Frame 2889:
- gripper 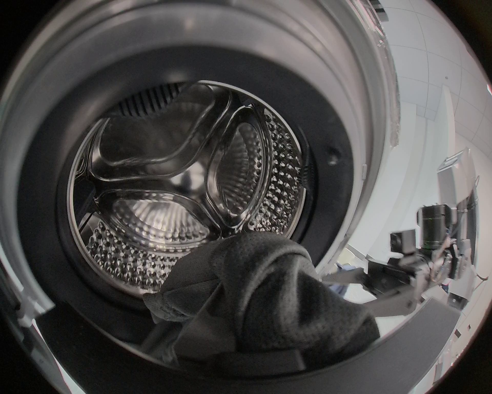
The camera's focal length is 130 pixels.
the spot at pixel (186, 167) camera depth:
11.4 inches.
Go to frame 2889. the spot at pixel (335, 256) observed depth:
8.5 inches.
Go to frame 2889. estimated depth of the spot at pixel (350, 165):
3.7 inches.
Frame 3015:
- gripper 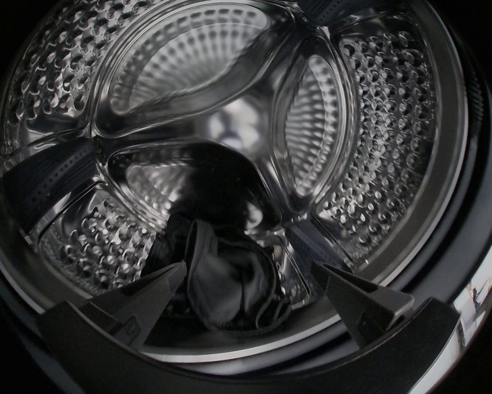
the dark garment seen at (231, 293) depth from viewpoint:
4.7 inches.
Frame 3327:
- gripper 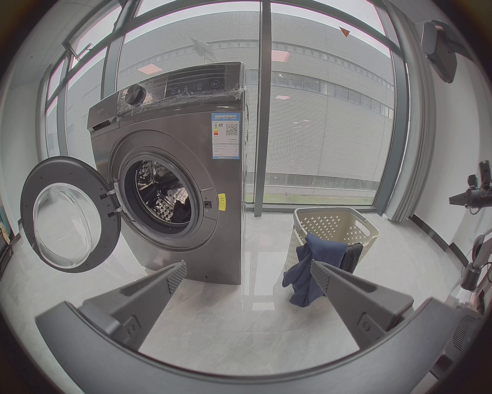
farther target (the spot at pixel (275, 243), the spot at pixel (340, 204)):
The spot at pixel (340, 204).
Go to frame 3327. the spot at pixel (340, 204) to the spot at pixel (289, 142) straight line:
35.2 inches.
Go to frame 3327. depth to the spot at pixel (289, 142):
40.1 inches.
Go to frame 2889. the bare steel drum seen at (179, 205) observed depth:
13.0 inches.
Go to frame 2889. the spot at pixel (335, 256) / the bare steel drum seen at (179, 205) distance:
14.9 inches.
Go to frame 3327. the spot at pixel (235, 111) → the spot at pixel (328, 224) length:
27.3 inches.
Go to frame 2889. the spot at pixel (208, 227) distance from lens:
15.6 inches.
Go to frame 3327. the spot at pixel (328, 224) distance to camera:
25.4 inches.
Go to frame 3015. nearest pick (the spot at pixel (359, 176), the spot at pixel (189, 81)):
The spot at pixel (189, 81).
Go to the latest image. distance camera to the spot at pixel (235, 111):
10.5 inches.
